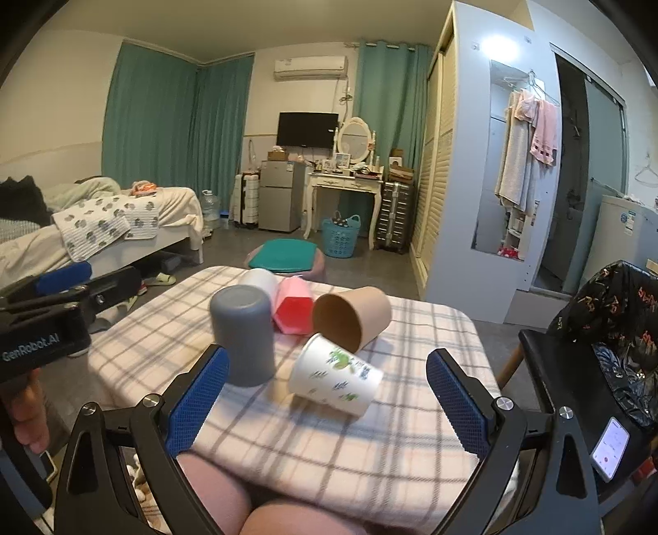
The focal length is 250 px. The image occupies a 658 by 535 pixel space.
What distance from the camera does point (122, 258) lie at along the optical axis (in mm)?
1057

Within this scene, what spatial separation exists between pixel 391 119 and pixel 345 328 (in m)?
2.811

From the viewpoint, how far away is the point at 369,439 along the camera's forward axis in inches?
8.32

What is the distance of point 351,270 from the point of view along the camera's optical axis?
2044 millimetres

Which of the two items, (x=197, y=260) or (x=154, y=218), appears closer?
(x=154, y=218)

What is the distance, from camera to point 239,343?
0.241 metres

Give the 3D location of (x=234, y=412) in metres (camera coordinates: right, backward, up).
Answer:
(-0.099, -0.226, -0.143)

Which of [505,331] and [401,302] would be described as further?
[505,331]

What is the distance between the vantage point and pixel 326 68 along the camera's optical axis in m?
2.222

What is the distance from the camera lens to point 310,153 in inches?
109.16

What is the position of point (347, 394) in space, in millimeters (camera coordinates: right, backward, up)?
(17, -220, -111)

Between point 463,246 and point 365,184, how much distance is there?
54.32 inches

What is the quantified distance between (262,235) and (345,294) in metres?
2.579

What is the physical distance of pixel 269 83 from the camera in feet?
8.325

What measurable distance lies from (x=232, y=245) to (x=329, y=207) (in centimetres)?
115.3

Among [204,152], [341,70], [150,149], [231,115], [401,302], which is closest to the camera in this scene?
[401,302]

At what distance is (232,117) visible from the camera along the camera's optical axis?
2854mm
